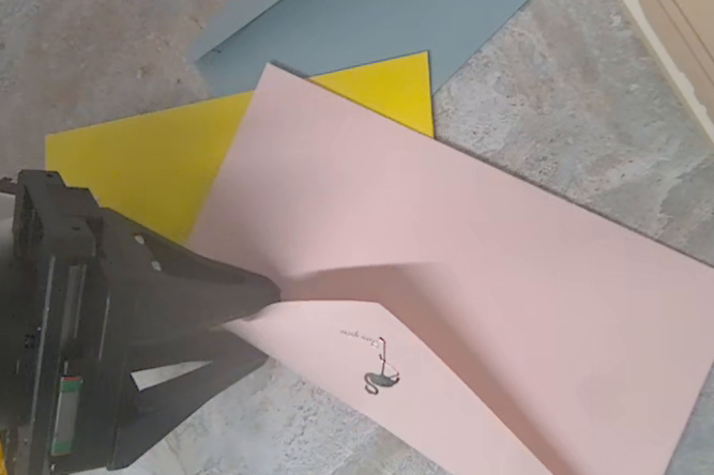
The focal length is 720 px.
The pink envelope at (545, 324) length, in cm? Approximately 22.4 centimeters
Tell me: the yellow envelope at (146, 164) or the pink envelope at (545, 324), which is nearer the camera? The pink envelope
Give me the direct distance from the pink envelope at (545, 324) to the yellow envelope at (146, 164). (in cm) Approximately 21.2 centimeters
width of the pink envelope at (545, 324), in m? Approximately 0.109 meters
